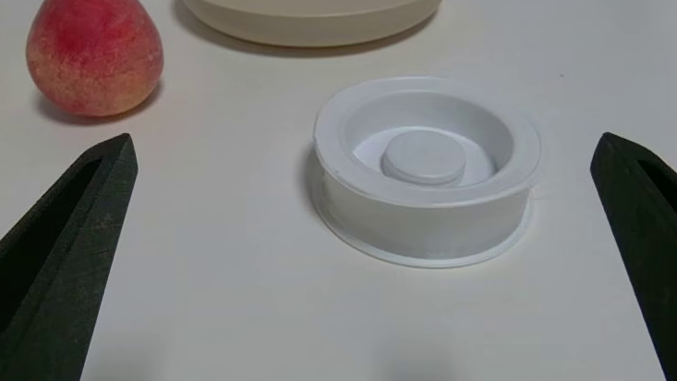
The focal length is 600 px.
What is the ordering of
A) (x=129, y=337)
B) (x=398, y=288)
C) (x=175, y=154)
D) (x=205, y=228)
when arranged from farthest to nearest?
(x=175, y=154)
(x=205, y=228)
(x=398, y=288)
(x=129, y=337)

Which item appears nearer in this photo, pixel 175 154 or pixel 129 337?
pixel 129 337

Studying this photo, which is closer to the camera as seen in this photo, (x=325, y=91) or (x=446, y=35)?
(x=325, y=91)

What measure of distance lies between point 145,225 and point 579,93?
0.876ft

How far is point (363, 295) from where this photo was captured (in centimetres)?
24.6

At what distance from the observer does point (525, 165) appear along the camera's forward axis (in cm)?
26.1

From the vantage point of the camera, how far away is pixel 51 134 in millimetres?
324

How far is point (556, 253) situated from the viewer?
26.7 cm

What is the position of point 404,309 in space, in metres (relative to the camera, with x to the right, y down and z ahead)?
(0.026, 0.047, 0.241)

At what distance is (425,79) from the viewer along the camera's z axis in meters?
0.311

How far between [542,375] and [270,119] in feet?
0.648

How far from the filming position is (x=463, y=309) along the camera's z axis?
24.2 cm

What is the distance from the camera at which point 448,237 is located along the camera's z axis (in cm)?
25.5

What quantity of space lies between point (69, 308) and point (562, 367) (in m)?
0.186

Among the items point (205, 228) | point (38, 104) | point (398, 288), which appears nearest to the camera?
point (398, 288)

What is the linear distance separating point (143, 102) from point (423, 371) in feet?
0.753

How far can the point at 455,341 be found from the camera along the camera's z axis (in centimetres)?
23.0

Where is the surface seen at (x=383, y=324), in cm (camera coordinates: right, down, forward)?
(1.7, 5.2, 23.6)

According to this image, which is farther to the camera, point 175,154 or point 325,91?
point 325,91

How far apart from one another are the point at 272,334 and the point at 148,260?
67 mm

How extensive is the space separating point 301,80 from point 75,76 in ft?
0.441

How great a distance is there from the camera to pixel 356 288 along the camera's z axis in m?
0.248

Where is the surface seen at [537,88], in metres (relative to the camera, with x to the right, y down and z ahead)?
(0.123, -0.063, 0.378)
